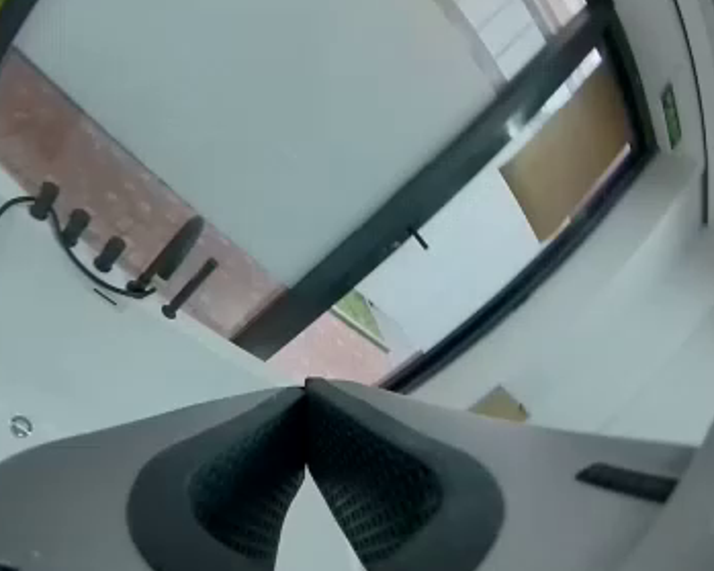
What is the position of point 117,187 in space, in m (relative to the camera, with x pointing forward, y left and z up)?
(0.870, 0.857, 0.337)

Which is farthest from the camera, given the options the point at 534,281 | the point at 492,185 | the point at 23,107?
the point at 534,281

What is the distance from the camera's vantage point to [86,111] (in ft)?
2.267

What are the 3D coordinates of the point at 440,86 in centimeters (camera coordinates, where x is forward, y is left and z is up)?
(100.1, -33.4, 71.2)

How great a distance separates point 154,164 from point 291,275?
2.256ft

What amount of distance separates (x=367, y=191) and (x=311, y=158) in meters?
0.251

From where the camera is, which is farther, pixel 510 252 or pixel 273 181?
pixel 510 252

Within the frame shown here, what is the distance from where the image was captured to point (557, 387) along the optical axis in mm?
1777

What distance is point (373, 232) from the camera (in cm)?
122.2

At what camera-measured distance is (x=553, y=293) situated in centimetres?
154.8

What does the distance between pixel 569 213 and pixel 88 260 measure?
6.528 ft

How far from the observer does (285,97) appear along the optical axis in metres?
0.882

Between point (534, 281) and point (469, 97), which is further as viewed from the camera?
point (534, 281)

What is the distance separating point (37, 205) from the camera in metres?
0.440

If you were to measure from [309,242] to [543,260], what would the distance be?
1.230 meters

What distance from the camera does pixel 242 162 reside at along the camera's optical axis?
3.154ft

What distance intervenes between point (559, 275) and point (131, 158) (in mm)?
2034

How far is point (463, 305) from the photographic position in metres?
1.614

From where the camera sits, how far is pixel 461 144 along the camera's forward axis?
111.7 centimetres

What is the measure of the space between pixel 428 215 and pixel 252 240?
0.711m

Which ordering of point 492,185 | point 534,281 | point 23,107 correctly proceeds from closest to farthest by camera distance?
point 23,107, point 492,185, point 534,281

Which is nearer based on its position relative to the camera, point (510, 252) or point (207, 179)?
point (207, 179)

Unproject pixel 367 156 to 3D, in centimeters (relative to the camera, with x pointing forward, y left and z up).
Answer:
(107.6, -4.8, 46.8)
